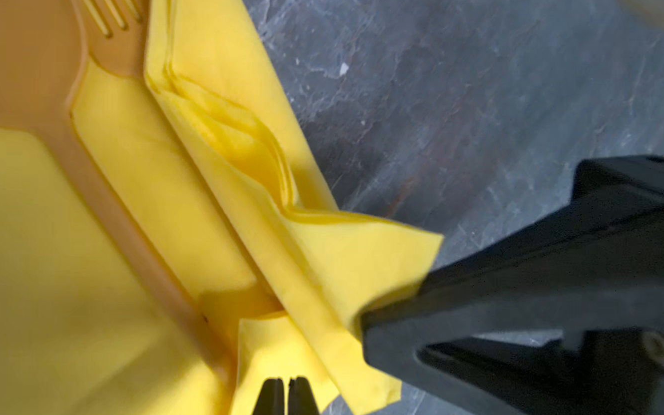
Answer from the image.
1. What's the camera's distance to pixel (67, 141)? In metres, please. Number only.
0.081
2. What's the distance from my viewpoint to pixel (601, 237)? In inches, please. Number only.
3.5
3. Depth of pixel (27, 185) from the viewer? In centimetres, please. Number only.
7.8
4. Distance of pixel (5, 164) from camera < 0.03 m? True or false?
False.
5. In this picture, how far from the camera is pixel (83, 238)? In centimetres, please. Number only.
8.6
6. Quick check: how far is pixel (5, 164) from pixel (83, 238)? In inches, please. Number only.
1.0
